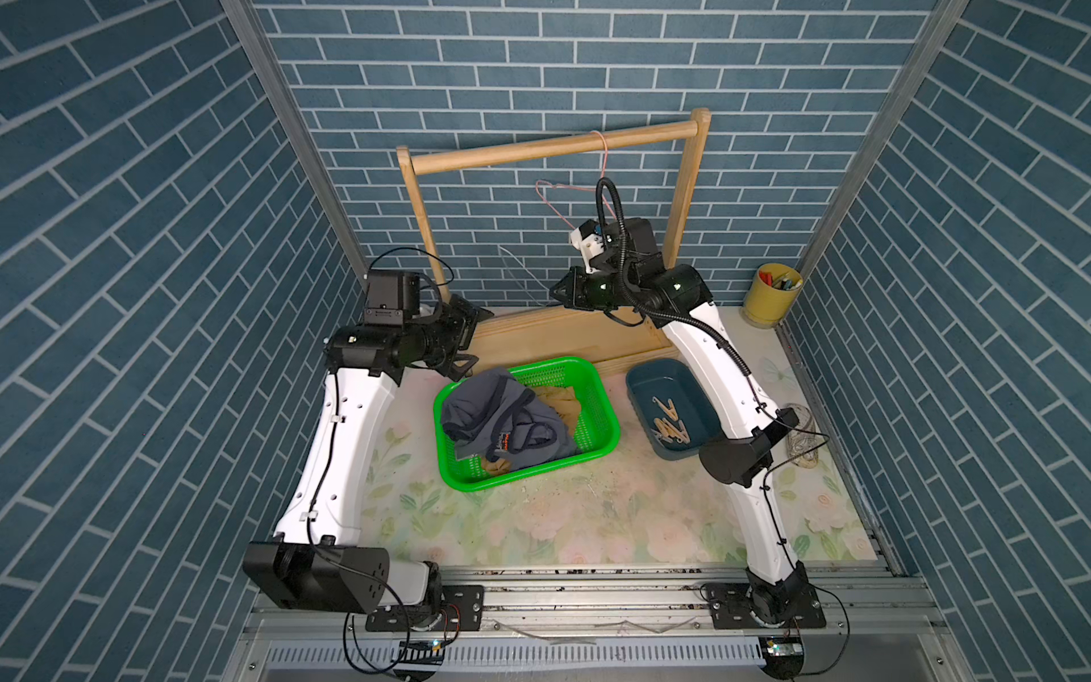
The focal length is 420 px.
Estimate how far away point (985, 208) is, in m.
0.658
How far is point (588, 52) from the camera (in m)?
0.766
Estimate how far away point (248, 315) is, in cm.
74.0
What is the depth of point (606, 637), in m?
0.726
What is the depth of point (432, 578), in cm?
66.9
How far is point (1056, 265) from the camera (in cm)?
56.7
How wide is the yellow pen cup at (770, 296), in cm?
13.1
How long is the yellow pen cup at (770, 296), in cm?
18.5
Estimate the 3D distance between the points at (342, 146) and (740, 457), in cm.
97.7
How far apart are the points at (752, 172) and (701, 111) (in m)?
0.275
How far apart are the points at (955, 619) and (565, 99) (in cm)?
117.8
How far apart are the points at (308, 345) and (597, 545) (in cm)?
75.0
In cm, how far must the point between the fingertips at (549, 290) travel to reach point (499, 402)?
26.3
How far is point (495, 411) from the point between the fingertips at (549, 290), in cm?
27.0
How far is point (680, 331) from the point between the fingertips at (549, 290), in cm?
29.1
